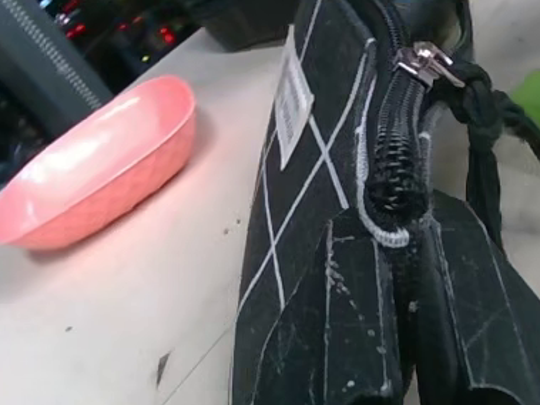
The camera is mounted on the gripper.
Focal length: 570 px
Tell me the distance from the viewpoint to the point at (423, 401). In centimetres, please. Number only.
6.6
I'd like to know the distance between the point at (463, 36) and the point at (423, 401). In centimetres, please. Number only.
10.9
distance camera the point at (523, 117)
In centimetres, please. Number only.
13.9
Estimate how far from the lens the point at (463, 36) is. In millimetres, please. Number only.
144
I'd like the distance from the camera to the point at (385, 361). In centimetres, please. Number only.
6.0
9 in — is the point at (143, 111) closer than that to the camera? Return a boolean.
false
